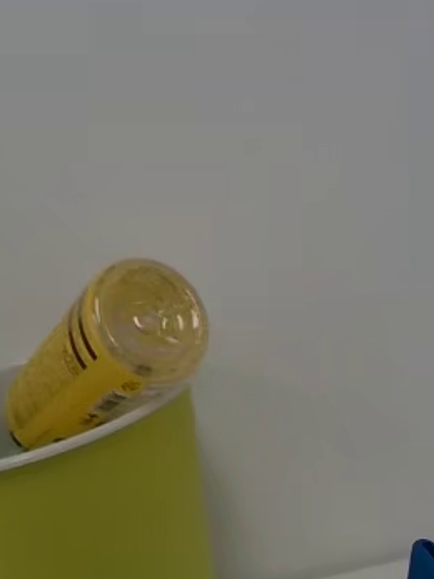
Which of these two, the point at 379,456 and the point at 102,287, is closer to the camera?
the point at 102,287

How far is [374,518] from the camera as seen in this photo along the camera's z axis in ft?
1.681

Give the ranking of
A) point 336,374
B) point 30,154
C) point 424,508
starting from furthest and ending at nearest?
point 424,508
point 336,374
point 30,154

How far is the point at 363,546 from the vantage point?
51.7cm

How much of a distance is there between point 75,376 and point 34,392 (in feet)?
0.193

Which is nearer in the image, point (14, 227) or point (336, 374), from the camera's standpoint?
point (14, 227)

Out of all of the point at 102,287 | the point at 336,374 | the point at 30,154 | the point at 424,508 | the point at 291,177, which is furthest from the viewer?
the point at 424,508

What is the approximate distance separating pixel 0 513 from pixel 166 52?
290 mm

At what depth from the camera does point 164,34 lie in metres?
0.419

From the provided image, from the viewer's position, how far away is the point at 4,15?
406 millimetres

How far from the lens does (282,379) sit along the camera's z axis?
1.561ft

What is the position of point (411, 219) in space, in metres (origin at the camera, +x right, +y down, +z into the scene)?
(0.131, -0.046, 0.465)

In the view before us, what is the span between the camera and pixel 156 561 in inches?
12.46

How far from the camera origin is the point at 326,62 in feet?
1.431

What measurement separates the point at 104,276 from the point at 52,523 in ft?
0.380

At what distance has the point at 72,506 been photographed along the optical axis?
285mm

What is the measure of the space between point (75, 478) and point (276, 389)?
0.221 metres

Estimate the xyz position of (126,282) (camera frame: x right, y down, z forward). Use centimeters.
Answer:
(-4.2, -0.3, 30.2)

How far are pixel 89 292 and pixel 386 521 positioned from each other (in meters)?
0.345

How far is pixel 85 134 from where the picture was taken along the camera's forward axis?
422 millimetres

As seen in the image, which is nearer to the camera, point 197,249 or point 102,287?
point 102,287

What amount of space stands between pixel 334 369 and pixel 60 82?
0.267 m

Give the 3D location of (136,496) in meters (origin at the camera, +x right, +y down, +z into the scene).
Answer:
(-0.039, 0.099, 0.302)
